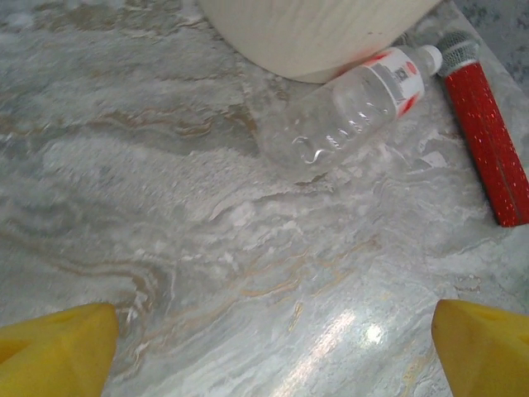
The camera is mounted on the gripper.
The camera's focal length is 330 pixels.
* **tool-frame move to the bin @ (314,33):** right by 3.2 cm, then up by 8.0 cm, then forward by 21.8 cm
